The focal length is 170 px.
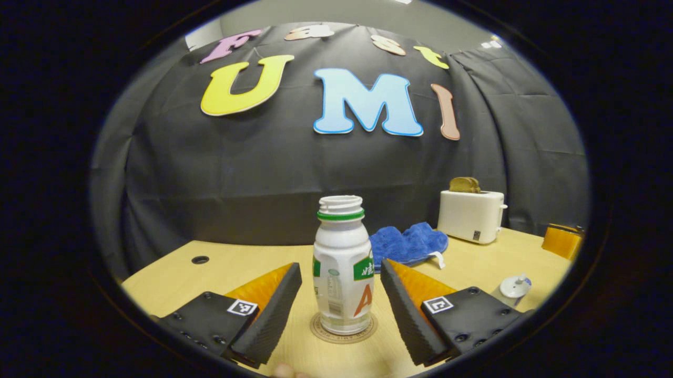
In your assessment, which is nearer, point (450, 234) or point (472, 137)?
point (450, 234)

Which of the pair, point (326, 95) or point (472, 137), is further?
point (472, 137)

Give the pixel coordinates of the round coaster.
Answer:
(344, 338)

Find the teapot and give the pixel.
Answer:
(512, 288)

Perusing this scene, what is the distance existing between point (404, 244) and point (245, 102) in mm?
665

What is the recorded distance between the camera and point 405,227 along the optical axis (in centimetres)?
50.5

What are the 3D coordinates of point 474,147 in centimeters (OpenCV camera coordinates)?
(61.8, -22.3, 53.9)

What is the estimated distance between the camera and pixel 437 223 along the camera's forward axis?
20.68 inches

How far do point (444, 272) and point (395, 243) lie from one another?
0.15m

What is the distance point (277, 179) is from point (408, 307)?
44.2 cm

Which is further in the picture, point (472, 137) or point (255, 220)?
point (472, 137)

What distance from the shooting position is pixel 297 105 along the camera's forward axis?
439mm

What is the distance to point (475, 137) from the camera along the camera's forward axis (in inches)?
21.26

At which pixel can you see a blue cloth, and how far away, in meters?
[408,243], 0.386 meters

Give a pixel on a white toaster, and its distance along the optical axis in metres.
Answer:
(471, 208), 0.373 metres

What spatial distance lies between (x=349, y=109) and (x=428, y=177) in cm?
36.0

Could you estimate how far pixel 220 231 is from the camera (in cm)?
43.1

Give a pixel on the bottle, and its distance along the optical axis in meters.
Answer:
[342,273], 0.112 meters

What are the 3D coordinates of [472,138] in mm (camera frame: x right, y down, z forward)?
(618, -271, 538)

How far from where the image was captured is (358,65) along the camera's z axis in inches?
18.01

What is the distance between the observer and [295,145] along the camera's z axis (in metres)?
0.44

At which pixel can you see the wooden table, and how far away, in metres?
(232, 262), 0.362 metres

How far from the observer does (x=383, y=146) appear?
1.567ft
